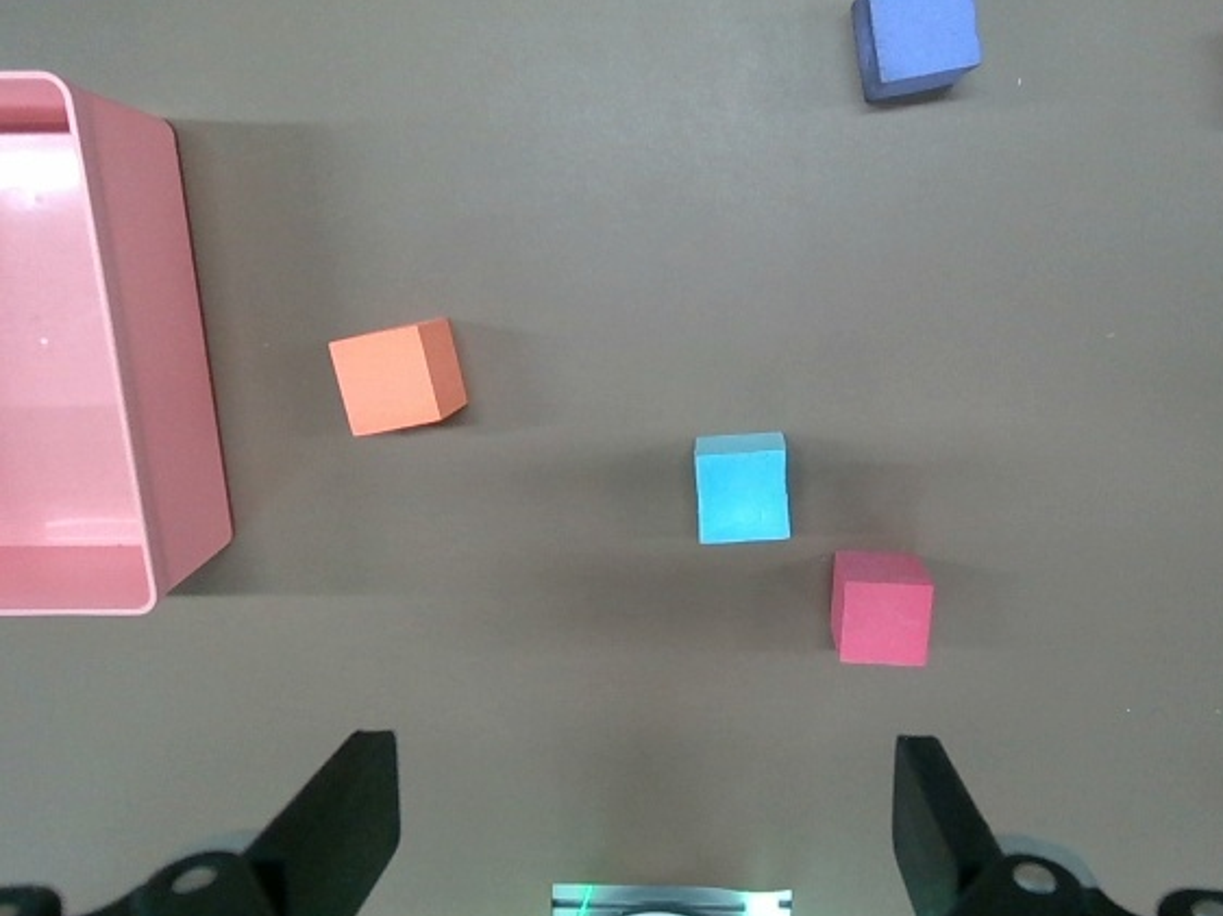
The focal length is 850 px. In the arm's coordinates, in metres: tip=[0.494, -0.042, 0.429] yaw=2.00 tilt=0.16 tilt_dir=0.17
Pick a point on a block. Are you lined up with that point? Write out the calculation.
Block: at (399, 373)
Spot straight below the gripper: (714, 373)
Offset right in the picture ≈ -0.196 m
Offset up in the picture ≈ 0.014 m
Picture right, in the arm's axes = (cos(yaw), sin(yaw)) = (cos(2.00), sin(2.00)) = (-0.416, 0.909)
Picture up, in the arm's axes = (-sin(yaw), cos(yaw)) = (-0.909, -0.416)
Move = offset right * picture right + offset up * picture up = -0.196 * (-0.416, 0.909) + 0.014 * (-0.909, -0.416) = (0.069, -0.184) m
New position = tip + move = (0.494, -0.042) + (0.069, -0.184) = (0.563, -0.226) m
Distance to move = sqrt(0.069^2 + (-0.184)^2) = 0.197 m
Lined up (within 0.02 m)? 0.197 >= 0.02, so no
